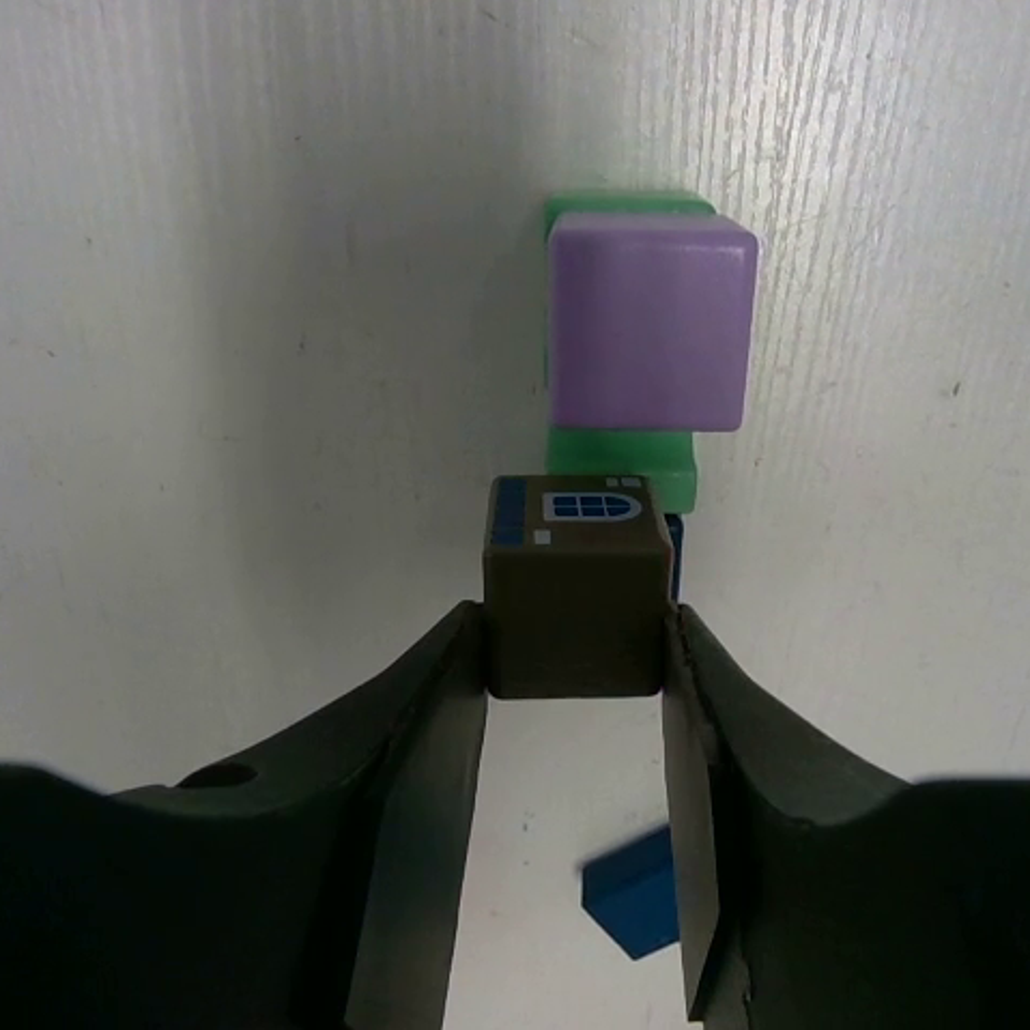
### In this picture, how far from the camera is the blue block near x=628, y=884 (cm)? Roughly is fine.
Maybe 24 cm.

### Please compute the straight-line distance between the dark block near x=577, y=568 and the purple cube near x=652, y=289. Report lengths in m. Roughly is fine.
Around 0.04 m.

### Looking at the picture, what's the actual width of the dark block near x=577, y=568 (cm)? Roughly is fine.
3 cm wide.

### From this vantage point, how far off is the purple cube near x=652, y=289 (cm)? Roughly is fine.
The purple cube near x=652, y=289 sits about 12 cm away.

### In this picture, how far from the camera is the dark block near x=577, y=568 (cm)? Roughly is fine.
About 13 cm.

